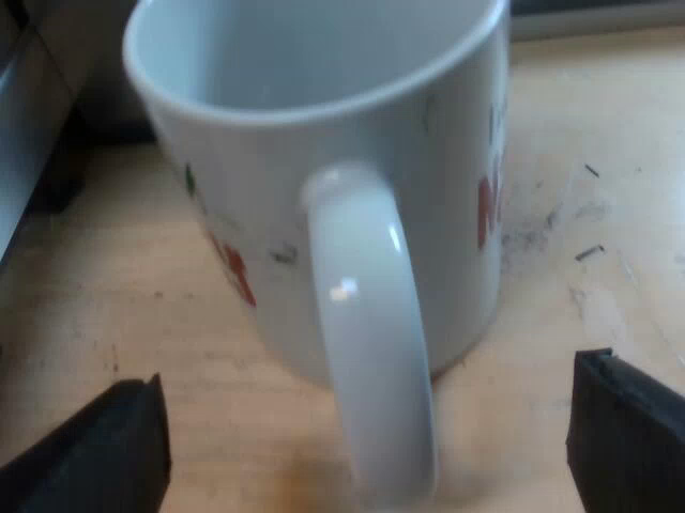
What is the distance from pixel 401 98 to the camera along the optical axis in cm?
12.0

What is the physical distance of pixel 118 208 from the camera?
0.834 ft

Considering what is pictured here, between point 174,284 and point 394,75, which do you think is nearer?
point 394,75

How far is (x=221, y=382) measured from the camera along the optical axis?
7.78 inches

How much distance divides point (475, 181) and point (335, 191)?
40 mm

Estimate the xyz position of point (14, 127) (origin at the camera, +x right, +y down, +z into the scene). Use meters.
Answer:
(-0.118, -0.049, 0.230)

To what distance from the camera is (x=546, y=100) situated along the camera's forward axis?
0.259m

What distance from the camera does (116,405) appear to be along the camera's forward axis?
0.099 metres

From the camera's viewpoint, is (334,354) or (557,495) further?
(557,495)

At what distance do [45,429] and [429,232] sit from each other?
0.132 metres

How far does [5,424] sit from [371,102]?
155 mm

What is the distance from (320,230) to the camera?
11.8 centimetres

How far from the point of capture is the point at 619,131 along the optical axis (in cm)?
24.2

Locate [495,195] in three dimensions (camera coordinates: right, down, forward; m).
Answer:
(0.035, -0.018, 0.163)

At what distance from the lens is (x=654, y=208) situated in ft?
0.712

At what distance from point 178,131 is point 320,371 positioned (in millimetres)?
81

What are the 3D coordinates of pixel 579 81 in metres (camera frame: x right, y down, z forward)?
(0.091, -0.075, 0.264)

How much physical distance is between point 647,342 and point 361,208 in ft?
0.365

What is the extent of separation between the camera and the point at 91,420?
0.306 ft

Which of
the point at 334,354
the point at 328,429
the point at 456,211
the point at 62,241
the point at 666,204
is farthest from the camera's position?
the point at 62,241

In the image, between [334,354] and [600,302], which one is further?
[600,302]

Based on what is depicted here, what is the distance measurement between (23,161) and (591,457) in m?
0.212

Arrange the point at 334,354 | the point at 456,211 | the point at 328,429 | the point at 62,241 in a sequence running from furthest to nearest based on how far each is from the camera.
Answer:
the point at 62,241 → the point at 328,429 → the point at 456,211 → the point at 334,354
